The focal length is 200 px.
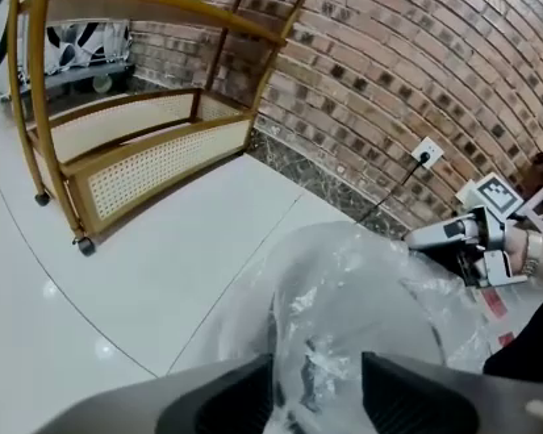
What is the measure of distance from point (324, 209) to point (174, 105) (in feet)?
2.322

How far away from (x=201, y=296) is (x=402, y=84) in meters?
0.835

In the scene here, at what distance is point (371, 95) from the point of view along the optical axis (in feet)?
1.940

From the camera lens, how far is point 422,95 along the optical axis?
0.509 m

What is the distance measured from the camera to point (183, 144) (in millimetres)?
504

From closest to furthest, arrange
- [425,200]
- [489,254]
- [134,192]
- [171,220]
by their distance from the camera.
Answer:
[489,254] < [134,192] < [171,220] < [425,200]

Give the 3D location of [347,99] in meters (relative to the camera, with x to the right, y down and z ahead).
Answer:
(0.244, -0.421, 0.634)

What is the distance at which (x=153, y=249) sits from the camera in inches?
16.97

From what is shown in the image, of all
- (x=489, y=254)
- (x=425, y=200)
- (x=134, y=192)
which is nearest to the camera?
(x=489, y=254)

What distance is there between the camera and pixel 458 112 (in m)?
0.468

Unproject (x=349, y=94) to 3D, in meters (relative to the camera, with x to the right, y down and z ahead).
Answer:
(0.245, -0.436, 0.624)

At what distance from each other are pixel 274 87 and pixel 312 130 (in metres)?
0.219

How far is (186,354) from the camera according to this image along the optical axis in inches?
11.68

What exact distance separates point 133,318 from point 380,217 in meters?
0.864

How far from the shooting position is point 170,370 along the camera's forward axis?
10.56 inches

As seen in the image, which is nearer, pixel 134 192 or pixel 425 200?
pixel 134 192

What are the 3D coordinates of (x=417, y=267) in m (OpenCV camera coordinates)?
(0.133, 0.042, 0.147)

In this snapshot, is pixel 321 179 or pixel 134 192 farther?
pixel 321 179

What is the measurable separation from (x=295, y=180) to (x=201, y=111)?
1.624ft

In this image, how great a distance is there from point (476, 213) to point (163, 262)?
0.564 meters

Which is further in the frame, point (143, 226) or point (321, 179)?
point (321, 179)

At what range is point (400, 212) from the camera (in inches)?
28.34

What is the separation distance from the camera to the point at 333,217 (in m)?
0.772
